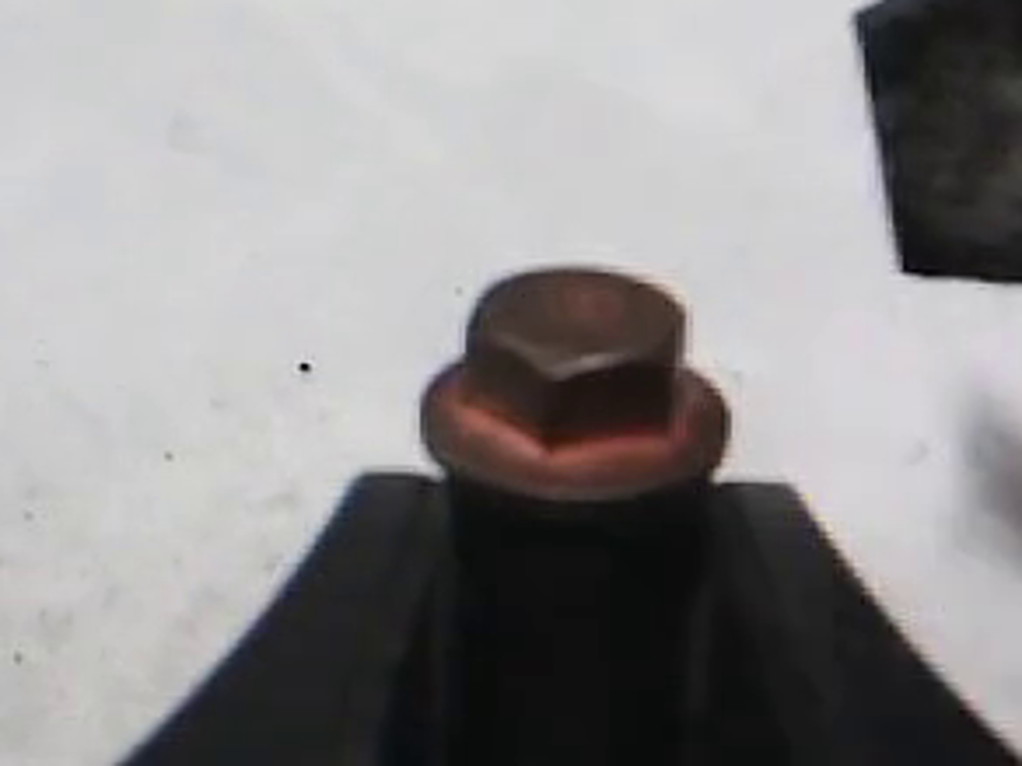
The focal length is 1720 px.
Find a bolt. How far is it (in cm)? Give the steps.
Location: (572, 396)
Endpoints: (435, 384), (705, 384)
Apparent size = 705 − 435 = 270 px
Real size ≈ 1.8 cm
Depth = focal length × real size ÷ apparent size = 1720 × 1.8 ÷ 270 = 11.5 cm
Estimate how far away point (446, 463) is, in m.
0.108
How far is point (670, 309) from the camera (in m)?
0.113
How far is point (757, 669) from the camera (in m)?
0.092
